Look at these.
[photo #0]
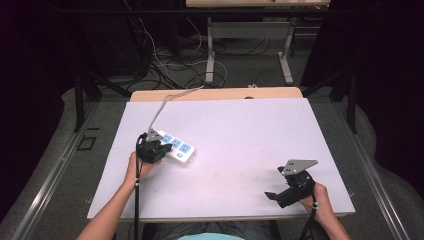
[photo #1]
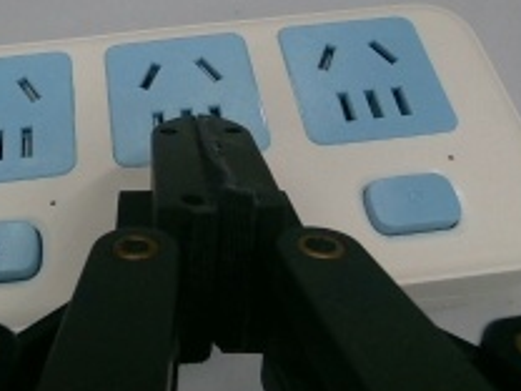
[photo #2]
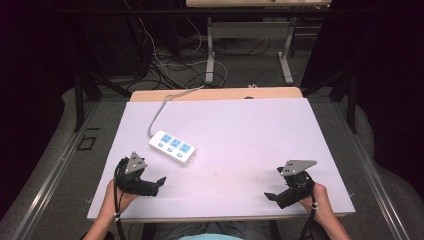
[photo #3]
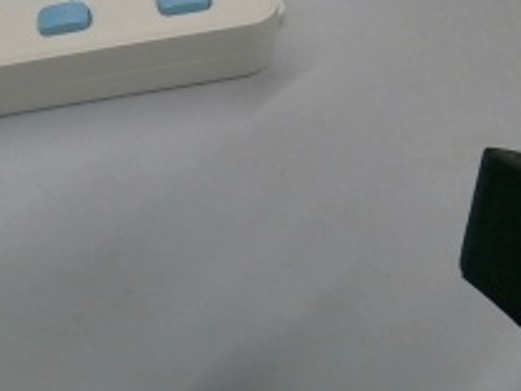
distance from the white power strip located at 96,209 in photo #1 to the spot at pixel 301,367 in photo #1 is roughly 54 millimetres
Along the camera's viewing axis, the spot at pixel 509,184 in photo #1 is 123 millimetres out.
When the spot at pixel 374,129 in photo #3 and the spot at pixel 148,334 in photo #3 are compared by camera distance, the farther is the spot at pixel 374,129 in photo #3.
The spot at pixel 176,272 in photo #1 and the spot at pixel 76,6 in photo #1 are 132 millimetres apart.
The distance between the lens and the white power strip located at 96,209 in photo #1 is 107 millimetres.
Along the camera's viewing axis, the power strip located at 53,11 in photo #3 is 175 millimetres out.
